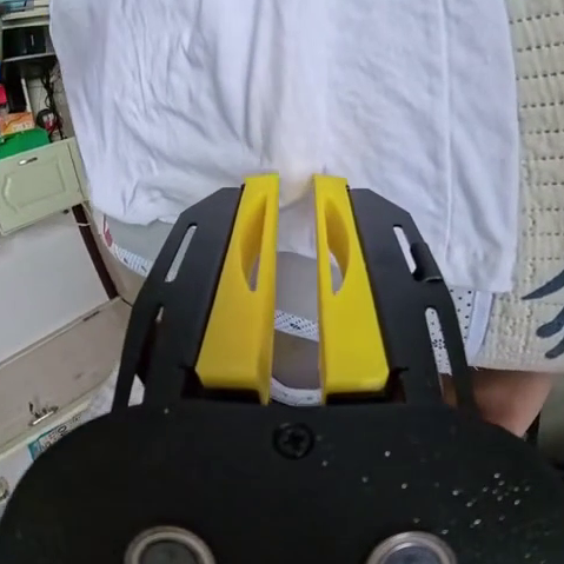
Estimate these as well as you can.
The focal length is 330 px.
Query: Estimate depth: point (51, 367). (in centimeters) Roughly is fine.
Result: approx. 244 cm
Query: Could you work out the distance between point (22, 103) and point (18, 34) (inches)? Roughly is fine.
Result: approx. 24 in
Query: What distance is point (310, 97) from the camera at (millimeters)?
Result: approx. 200 mm
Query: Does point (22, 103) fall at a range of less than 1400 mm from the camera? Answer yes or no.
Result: no
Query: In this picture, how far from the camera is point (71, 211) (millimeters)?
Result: approx. 2645 mm
